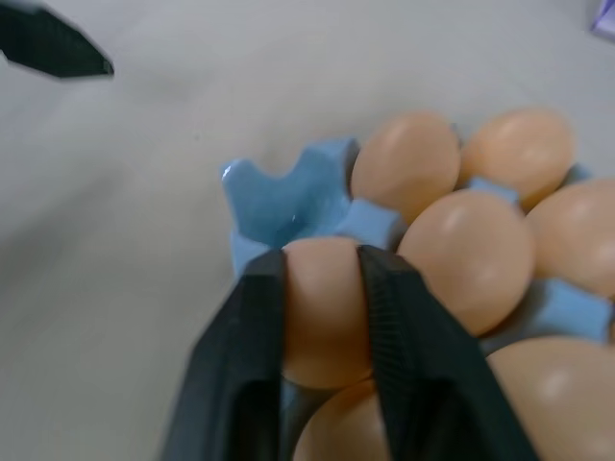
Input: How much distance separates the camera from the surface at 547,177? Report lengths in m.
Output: Approximately 0.128 meters.
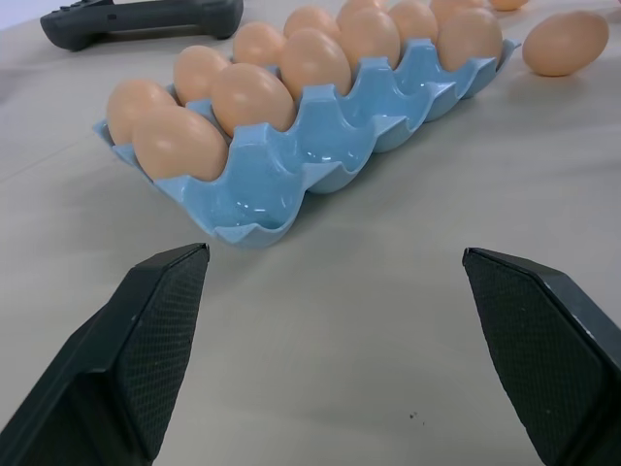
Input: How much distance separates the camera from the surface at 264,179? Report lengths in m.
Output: Approximately 0.181 meters.
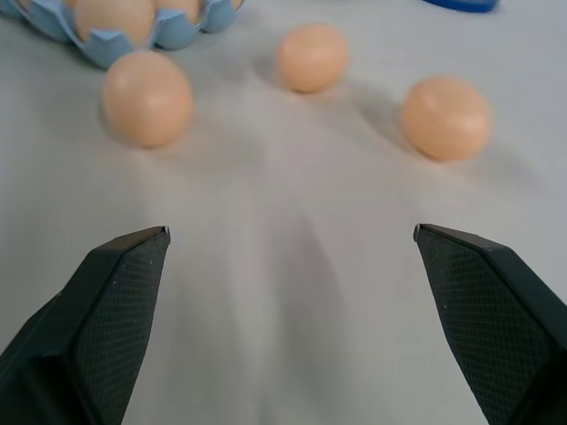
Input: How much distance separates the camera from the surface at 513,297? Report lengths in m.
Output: Approximately 0.065 meters.
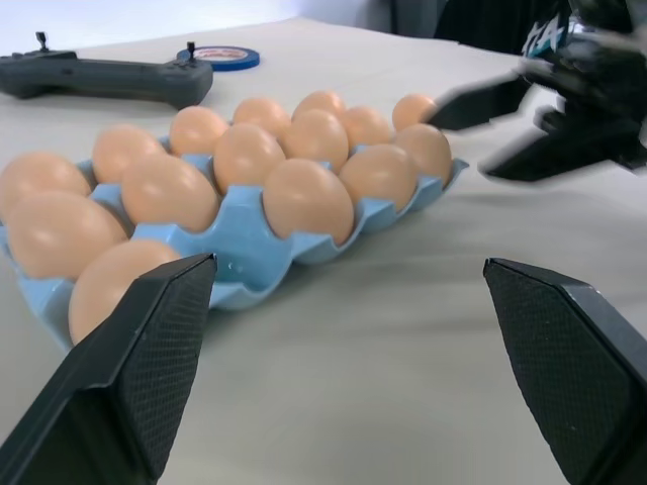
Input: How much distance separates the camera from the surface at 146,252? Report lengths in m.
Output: Approximately 0.153 meters.
